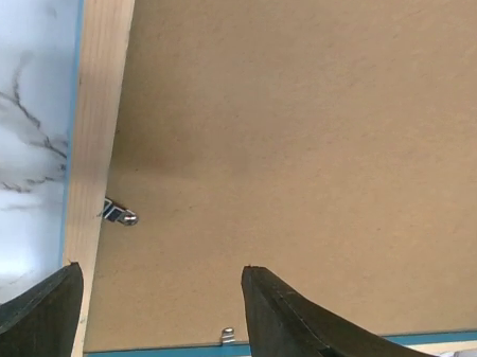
### Side offset from my fingertips to the brown backing sheet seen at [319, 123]?
6.6 cm to the right

### Hey, is the hand aimed at the small metal clip seen at [113, 213] to within about 5 cm? True or false?
True

